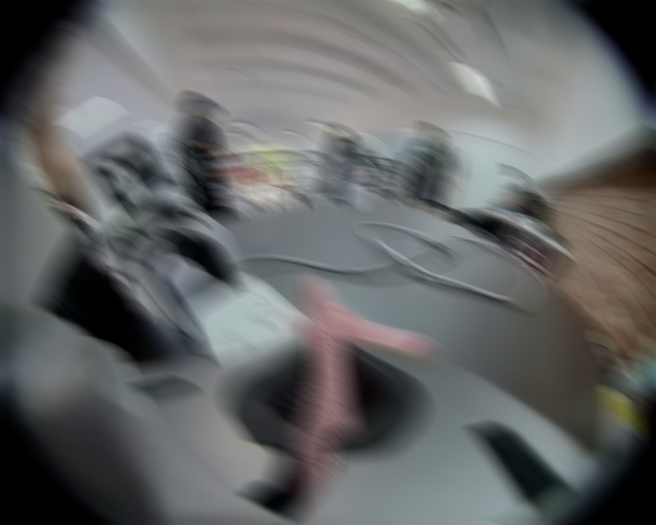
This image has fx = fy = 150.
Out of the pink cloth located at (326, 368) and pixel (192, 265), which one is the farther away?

pixel (192, 265)

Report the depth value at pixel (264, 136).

403.8 centimeters

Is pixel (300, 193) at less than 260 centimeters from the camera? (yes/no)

yes

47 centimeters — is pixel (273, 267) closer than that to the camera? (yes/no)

yes

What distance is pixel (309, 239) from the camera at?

31.9 centimeters

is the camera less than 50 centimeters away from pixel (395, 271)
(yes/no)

yes

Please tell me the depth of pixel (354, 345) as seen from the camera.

8.8 centimeters

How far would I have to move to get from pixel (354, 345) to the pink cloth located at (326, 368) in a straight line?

2.4 centimeters

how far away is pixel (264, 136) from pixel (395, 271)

600.1 centimeters

